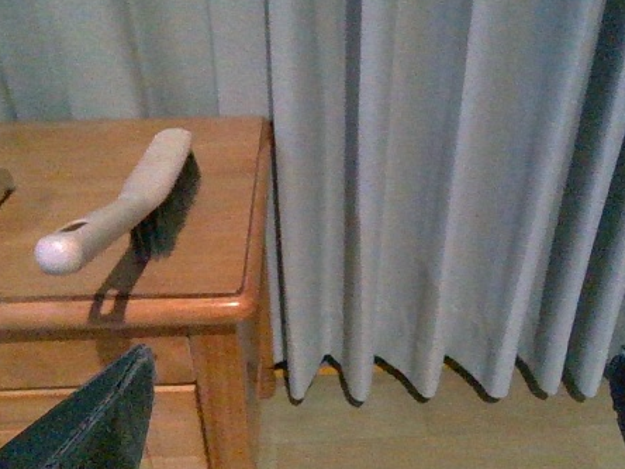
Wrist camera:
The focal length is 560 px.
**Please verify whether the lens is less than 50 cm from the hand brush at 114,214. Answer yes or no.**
Yes.

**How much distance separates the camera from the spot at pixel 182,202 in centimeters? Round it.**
54

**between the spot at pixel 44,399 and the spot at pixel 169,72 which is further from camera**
spot at pixel 169,72

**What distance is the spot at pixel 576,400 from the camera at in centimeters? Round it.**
96

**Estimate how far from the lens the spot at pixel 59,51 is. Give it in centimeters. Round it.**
72

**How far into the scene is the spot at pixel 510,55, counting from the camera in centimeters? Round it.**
70

